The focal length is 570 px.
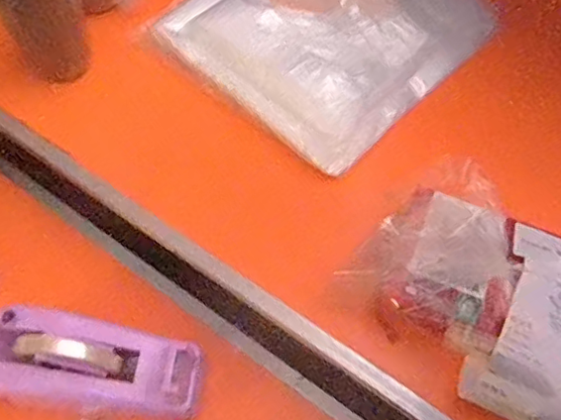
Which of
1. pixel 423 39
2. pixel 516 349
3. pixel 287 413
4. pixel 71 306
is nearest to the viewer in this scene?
pixel 516 349

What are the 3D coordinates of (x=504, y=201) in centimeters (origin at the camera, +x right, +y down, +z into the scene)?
(21.9, -0.8, 56.0)

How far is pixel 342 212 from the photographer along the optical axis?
0.596 metres

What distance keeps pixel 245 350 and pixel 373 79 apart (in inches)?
12.38

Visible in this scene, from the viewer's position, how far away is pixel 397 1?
621 mm

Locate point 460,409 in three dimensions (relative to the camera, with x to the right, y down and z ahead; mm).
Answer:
(149, 166, 476)

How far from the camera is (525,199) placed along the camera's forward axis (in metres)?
0.549

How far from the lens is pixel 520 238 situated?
48.1 cm

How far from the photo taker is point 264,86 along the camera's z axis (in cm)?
60.6

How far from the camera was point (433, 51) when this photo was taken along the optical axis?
638 mm

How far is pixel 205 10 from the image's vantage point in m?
0.624

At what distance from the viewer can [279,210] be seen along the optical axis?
59.9 cm

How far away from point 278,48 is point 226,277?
255 millimetres

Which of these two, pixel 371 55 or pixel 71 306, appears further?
pixel 71 306

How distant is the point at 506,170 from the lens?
55.6 centimetres

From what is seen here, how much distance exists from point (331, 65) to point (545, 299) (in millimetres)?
307

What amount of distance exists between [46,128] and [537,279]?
0.550 meters

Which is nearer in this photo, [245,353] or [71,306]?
[245,353]

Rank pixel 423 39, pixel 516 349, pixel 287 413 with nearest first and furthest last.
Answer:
pixel 516 349
pixel 287 413
pixel 423 39

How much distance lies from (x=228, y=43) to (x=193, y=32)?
43mm

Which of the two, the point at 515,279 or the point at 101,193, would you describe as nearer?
the point at 515,279

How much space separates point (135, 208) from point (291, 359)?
22.4cm

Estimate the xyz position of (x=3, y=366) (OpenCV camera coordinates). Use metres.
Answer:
(-0.247, 0.139, 0.498)
